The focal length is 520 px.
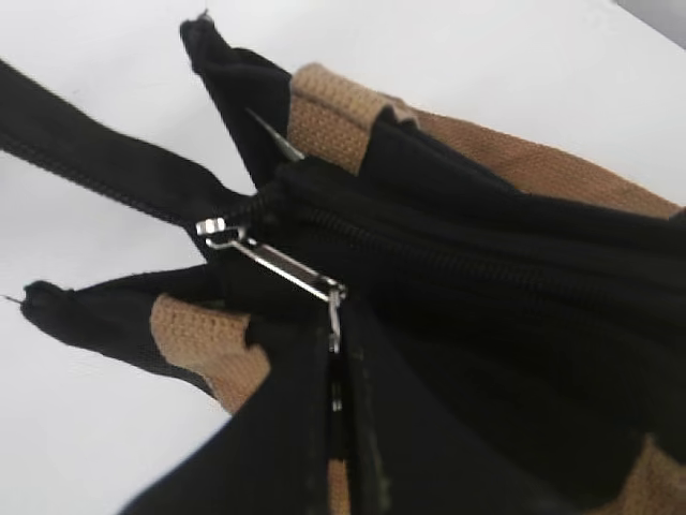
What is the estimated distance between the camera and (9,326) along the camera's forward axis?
1.012 feet

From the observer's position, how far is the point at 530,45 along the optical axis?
340mm

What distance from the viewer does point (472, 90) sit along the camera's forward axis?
0.337 meters

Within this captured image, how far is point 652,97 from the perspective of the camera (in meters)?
0.317

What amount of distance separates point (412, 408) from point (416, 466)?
0.049 ft

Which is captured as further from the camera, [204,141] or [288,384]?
[204,141]

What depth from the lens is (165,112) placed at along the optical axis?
326mm

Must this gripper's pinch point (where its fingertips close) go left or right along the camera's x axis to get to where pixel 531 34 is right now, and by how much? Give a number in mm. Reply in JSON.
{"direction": "right", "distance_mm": 121}

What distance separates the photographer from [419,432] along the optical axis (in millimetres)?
71

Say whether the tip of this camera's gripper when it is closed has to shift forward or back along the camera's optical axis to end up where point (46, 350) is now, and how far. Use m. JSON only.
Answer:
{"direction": "forward", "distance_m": 0.177}

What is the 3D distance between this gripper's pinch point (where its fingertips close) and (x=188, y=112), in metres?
0.245

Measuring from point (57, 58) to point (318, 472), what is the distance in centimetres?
37.9

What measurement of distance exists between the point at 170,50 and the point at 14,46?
0.121m

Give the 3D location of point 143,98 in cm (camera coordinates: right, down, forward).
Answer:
(-12.7, -8.8, 33.1)

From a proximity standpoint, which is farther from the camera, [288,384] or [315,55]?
[315,55]

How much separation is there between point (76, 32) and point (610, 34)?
1.140 ft

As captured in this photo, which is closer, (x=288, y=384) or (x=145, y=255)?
(x=288, y=384)

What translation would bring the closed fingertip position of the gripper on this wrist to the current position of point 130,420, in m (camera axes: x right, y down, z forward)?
(-0.111, 0.070, 0.156)

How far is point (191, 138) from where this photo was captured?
318mm

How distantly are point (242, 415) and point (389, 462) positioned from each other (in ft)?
0.078

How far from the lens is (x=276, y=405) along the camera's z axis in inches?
3.09

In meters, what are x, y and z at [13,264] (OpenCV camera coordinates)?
(-0.200, 0.016, 0.319)

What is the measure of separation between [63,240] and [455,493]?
0.317m

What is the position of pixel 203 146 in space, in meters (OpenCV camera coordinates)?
(-0.085, -0.055, 0.316)

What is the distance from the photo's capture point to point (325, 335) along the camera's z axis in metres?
0.101
